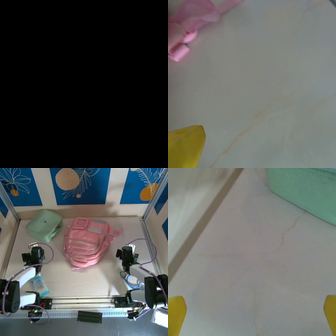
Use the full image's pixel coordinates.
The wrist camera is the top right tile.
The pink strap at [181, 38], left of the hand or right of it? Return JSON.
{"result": "left"}
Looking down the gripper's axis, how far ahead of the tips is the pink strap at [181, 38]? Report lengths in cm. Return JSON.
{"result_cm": 12}
